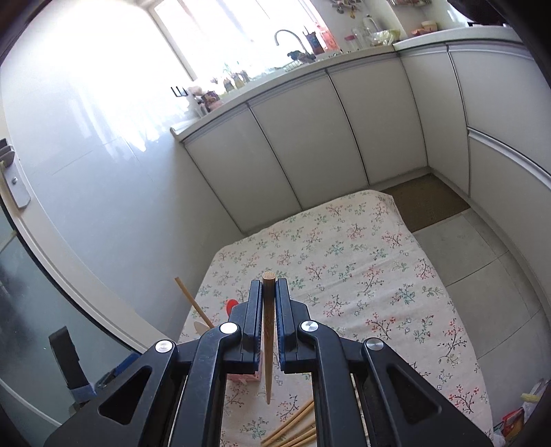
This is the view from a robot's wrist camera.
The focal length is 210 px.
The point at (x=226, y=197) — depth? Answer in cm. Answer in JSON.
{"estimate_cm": 117.8}
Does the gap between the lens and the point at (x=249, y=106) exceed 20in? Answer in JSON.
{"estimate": true}
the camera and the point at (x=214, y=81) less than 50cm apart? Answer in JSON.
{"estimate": false}
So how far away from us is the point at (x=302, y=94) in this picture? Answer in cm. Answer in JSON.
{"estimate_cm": 80.7}
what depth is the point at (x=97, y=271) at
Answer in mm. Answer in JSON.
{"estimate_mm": 432}
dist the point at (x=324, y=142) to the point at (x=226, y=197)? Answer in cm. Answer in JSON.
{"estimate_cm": 61.2}
